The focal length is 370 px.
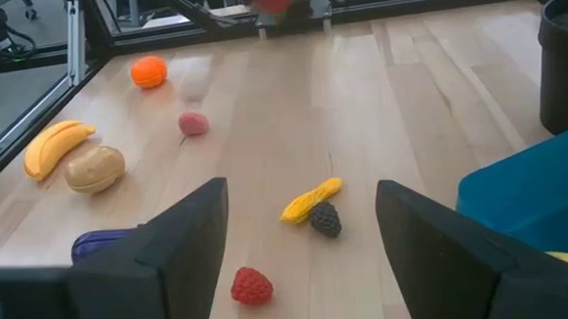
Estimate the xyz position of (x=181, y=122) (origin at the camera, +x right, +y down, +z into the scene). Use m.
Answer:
(-0.117, -0.042, 0.412)

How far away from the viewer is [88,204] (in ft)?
1.18

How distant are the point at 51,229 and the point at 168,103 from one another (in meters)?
0.22

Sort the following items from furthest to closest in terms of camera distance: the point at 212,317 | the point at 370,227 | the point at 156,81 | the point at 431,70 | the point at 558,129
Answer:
the point at 156,81 > the point at 431,70 > the point at 558,129 > the point at 370,227 > the point at 212,317

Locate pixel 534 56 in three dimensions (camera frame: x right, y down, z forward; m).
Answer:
(0.291, -0.120, 0.429)

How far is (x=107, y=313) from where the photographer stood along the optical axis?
1.72 inches

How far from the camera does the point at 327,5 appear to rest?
60.2 centimetres

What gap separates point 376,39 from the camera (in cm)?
53.3

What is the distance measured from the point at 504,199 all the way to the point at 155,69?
46.6cm

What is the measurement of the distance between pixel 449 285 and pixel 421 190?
0.799 feet

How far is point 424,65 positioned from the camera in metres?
0.45

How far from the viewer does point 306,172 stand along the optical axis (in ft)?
1.12

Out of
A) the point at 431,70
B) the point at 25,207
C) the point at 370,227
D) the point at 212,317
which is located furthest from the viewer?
the point at 431,70

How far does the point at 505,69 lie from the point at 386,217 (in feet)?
1.33

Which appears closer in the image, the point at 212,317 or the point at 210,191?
the point at 210,191

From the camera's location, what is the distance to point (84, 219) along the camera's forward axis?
1.123ft

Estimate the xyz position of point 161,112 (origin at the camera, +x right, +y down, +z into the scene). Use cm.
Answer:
(-16.3, -6.2, 47.6)

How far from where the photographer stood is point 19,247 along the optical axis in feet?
1.08

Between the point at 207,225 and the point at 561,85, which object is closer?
the point at 207,225

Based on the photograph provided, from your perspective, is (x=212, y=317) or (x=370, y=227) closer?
(x=212, y=317)

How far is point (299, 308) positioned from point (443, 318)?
0.613 ft

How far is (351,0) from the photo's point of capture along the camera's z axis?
61.8 cm

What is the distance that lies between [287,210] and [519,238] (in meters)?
0.16
